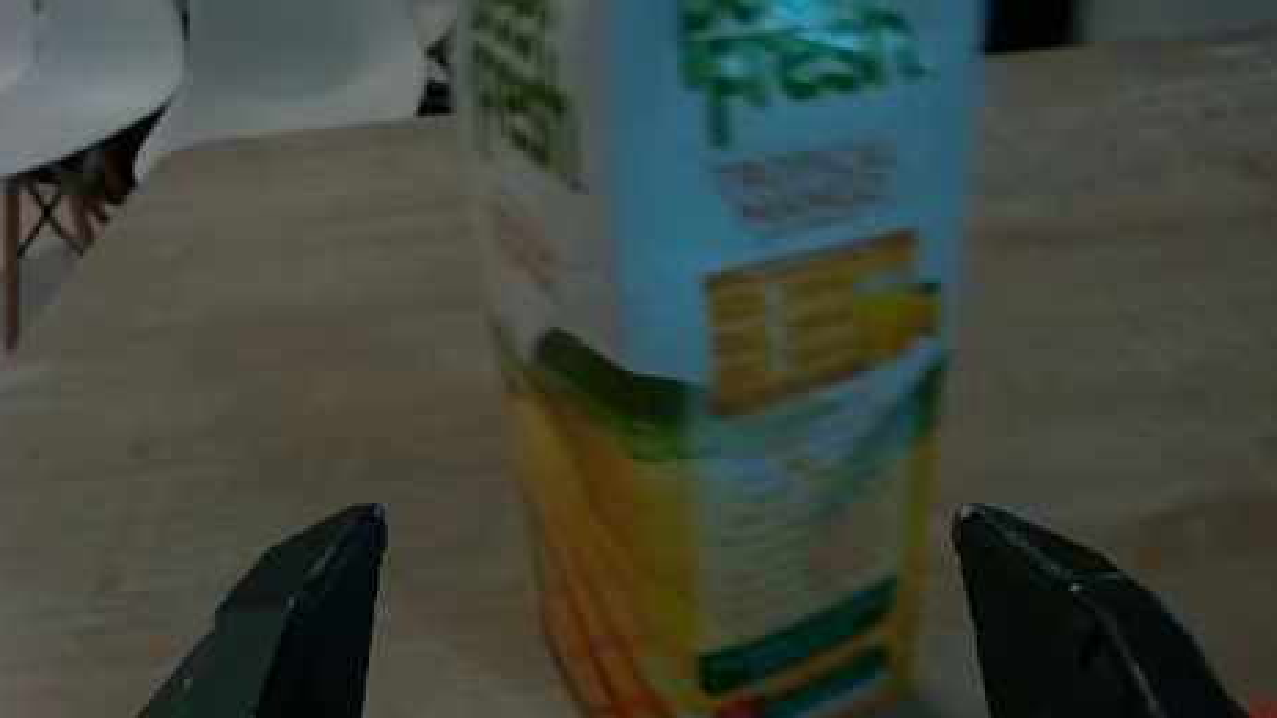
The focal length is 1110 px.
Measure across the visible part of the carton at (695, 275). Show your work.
Real span ≈ 9.3 cm
Edge pixels: (480, 275), (959, 275)
Span in the image = 959 - 480 = 479 px
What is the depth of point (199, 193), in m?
0.590
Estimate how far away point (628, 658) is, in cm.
23.0
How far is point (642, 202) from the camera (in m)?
0.167
